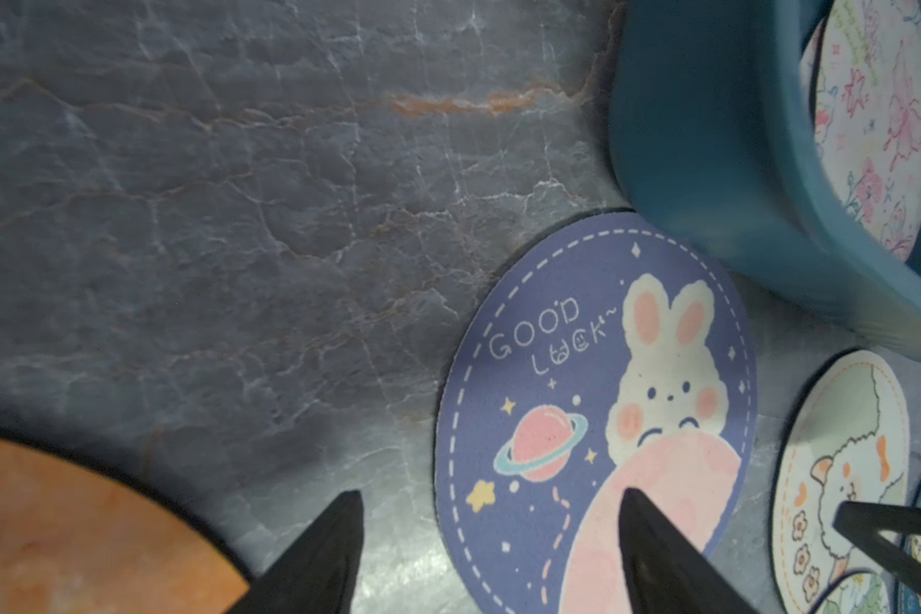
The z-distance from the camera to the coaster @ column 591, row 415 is 147 millimetres.
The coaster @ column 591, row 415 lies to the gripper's right.
